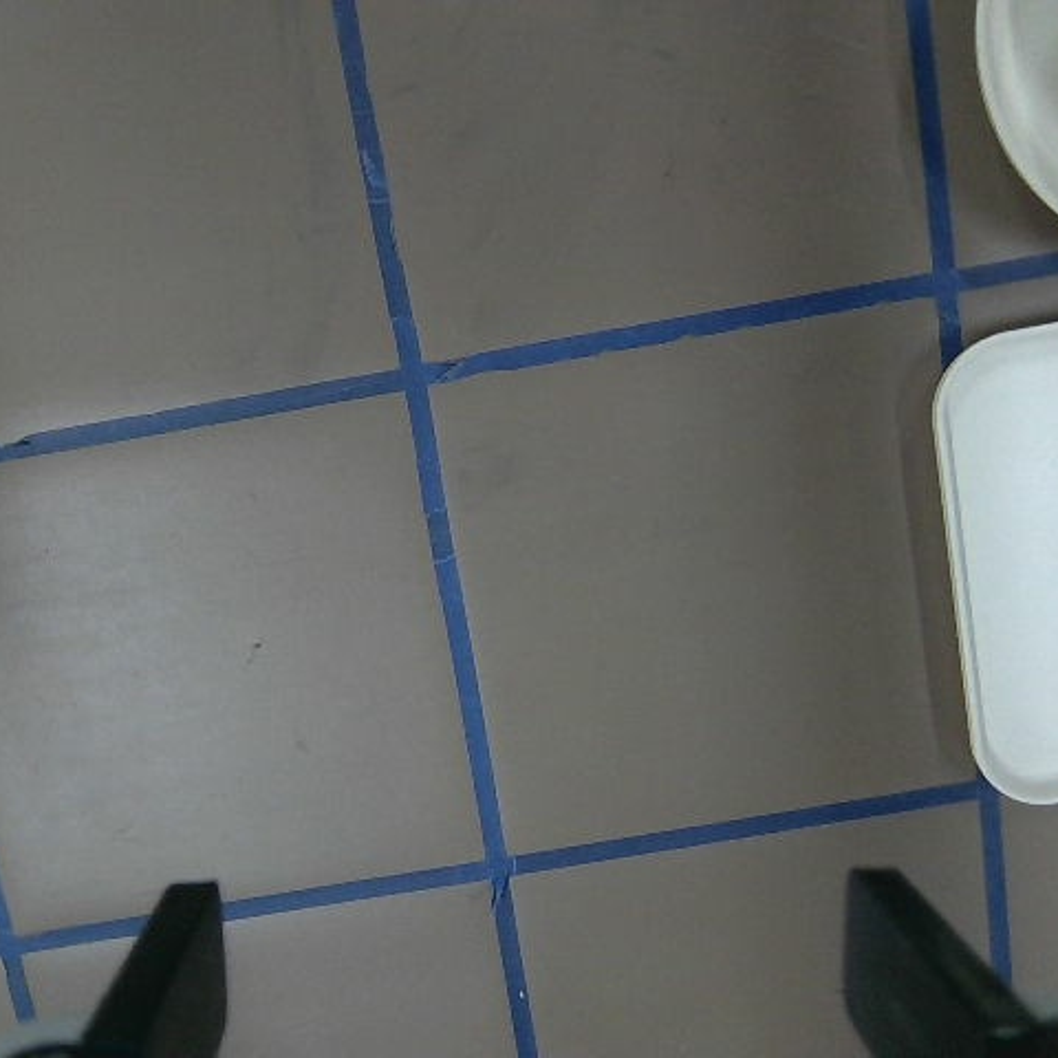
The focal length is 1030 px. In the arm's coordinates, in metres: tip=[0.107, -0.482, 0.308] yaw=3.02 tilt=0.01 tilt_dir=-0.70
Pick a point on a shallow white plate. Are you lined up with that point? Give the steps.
Shallow white plate: at (1043, 413)
Going straight down, the gripper lands at: (484, 581)
Offset right in the image ≈ 0.250 m
Offset up in the image ≈ 0.072 m
Image right, in the arm's axes = (cos(yaw), sin(yaw)) = (cos(3.02), sin(3.02)) = (-0.993, 0.121)
Image up, in the arm's axes = (-sin(yaw), cos(yaw)) = (-0.121, -0.993)
Move = offset right × image right + offset up × image up = 0.250 × (-0.993, 0.121) + 0.072 × (-0.121, -0.993) = (-0.257, -0.041) m
Goal = tip + move = (0.107, -0.482) + (-0.257, -0.041) = (-0.150, -0.523) m
Distance to move = √((-0.257)² + (-0.041)²) = 0.260 m
Lined up (within 0.02 m)? 0.260 ≥ 0.02, so no
